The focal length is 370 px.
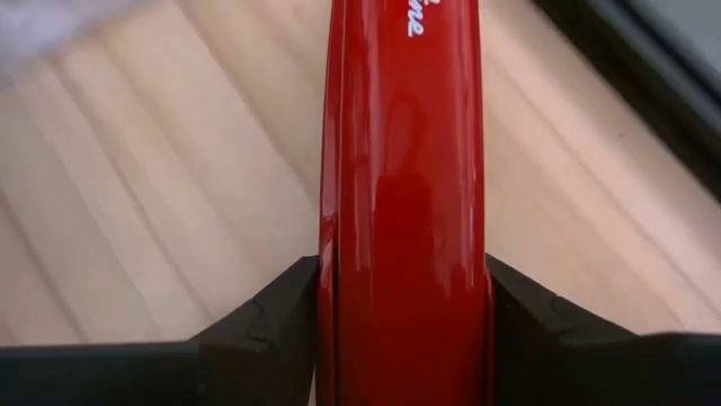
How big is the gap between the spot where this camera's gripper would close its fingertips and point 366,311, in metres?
0.038

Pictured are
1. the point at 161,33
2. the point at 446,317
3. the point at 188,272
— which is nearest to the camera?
the point at 446,317

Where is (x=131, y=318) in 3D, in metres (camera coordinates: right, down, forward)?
(-0.077, 0.039, 0.124)

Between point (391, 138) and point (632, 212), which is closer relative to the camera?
point (391, 138)

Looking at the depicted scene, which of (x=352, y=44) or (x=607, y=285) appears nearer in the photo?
(x=352, y=44)

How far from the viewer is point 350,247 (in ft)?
0.244

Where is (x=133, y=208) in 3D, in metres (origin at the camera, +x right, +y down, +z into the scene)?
(-0.082, 0.001, 0.133)

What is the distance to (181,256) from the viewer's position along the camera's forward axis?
0.130m

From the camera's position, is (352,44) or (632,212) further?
(632,212)

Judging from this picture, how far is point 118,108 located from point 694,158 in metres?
0.228

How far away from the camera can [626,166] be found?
0.147 meters

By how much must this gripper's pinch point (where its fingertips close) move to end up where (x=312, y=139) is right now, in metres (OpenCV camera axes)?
(-0.028, -0.044, 0.033)

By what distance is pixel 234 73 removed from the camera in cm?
14.7

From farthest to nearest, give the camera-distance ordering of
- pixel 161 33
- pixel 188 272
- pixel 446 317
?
1. pixel 161 33
2. pixel 188 272
3. pixel 446 317

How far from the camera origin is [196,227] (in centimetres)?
13.2

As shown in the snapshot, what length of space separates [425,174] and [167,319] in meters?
0.104

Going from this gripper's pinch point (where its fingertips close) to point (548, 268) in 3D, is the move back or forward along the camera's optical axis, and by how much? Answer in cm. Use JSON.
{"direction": "forward", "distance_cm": 2.7}

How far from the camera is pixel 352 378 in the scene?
0.072m

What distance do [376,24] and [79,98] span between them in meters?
0.130

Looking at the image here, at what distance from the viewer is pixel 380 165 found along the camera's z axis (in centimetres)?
7.4

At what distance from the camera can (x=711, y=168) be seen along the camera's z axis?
14.1cm

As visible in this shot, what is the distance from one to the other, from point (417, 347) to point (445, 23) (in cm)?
6.7

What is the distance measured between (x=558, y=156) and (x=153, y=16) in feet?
0.581

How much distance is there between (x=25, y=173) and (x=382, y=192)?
0.141 m

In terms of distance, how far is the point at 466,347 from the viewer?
0.238ft

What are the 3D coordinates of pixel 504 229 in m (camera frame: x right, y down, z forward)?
(0.056, 0.009, 0.139)

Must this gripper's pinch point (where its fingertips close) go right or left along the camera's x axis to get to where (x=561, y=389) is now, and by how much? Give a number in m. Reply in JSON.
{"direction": "right", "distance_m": 0.023}
